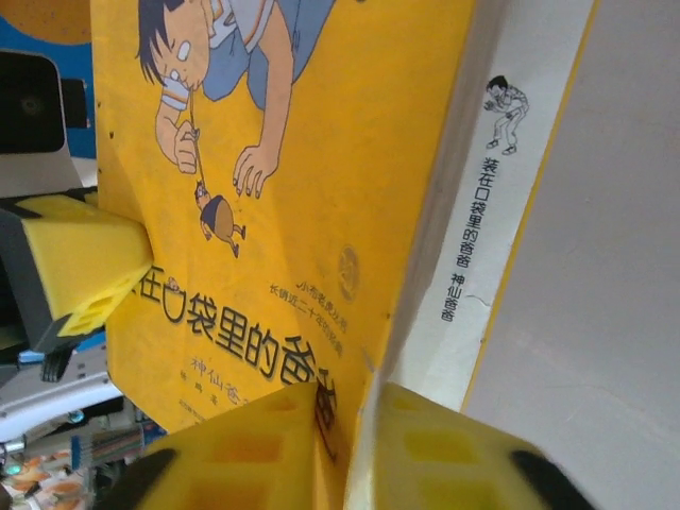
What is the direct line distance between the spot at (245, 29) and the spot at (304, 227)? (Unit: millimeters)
47 millimeters
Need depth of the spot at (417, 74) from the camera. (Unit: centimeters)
6.8 centimeters
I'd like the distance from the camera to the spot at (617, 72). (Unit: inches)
8.0 inches
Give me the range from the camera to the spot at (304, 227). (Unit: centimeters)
9.0 centimeters
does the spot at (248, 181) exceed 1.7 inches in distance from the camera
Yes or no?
Yes
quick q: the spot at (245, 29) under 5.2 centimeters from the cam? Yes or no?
No
